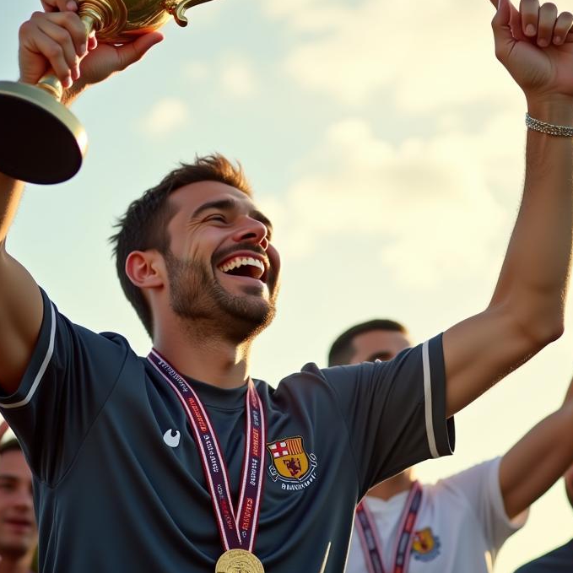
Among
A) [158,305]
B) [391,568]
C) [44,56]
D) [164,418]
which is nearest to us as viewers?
[44,56]

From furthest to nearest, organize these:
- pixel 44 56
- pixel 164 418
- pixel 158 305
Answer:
pixel 158 305 → pixel 164 418 → pixel 44 56

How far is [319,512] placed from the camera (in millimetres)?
3161

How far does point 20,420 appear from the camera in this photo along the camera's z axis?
2.89m

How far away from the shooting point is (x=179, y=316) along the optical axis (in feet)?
12.0

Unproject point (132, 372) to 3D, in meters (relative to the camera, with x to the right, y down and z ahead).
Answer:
(-0.48, 0.27, 3.22)

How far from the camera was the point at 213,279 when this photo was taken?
142 inches

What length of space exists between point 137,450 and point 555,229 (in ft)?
4.74

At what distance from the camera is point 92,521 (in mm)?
2886

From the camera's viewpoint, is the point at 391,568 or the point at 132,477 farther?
the point at 391,568

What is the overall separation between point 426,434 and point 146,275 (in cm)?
122

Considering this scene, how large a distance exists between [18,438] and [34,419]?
0.32 feet

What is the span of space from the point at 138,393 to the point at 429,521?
2.71m

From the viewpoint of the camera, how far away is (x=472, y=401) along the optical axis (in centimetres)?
339

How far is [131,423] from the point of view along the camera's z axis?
3.07 metres

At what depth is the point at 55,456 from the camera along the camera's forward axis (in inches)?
118

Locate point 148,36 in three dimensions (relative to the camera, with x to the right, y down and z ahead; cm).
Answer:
(-42, -77, 316)

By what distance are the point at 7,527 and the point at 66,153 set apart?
5.71 metres

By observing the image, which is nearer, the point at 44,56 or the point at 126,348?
the point at 44,56

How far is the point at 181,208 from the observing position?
392 centimetres

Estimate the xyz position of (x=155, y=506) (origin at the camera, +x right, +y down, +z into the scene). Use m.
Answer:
(-0.36, 0.61, 2.91)

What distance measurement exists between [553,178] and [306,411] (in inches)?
42.6

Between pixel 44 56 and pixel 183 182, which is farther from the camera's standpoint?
pixel 183 182
